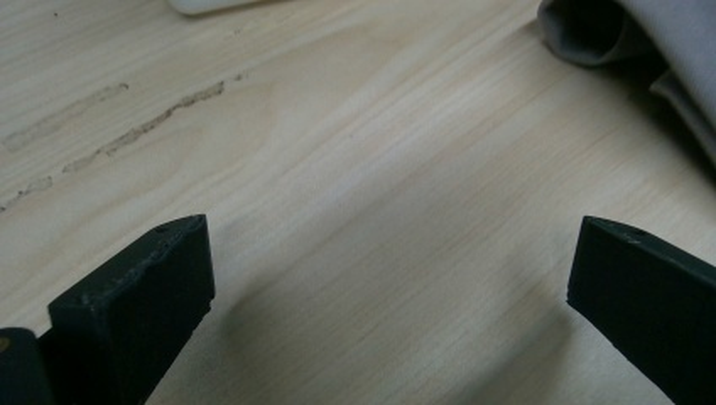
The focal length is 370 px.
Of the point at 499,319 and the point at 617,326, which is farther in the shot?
the point at 499,319

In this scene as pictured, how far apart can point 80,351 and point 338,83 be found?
113mm

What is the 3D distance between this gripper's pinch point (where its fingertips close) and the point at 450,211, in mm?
20

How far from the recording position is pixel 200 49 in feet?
0.484

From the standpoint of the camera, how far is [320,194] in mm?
119

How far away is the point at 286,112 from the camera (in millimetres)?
133

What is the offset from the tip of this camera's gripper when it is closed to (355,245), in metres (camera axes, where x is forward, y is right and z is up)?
(-0.002, -0.010, -0.006)

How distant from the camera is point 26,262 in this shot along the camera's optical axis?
11.3cm

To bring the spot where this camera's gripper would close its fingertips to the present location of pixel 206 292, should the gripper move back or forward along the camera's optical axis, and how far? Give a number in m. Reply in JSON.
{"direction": "back", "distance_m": 0.033}

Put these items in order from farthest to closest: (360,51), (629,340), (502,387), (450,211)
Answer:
(360,51), (450,211), (502,387), (629,340)

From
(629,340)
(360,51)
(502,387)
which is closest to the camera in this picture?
(629,340)

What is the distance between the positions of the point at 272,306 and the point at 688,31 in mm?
140

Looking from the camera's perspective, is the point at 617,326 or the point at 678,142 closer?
the point at 617,326

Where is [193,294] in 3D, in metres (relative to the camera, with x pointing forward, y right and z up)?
(0.076, -0.034, -0.019)

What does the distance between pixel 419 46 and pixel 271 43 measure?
0.060 metres

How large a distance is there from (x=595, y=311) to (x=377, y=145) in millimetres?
78

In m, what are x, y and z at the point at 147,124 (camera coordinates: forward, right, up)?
(0.133, -0.077, 0.029)

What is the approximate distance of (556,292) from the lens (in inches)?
4.09

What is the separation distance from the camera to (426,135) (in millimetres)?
127

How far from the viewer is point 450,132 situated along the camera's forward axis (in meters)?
0.127

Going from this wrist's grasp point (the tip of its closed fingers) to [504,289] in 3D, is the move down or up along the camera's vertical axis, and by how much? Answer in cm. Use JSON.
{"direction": "down", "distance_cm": 1.7}

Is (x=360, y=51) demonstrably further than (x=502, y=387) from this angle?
Yes

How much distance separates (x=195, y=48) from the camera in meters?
0.148

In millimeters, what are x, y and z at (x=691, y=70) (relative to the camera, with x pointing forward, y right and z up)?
(103, 94, 38)

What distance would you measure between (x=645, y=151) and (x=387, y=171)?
8.7 centimetres

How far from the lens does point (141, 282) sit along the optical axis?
0.060m
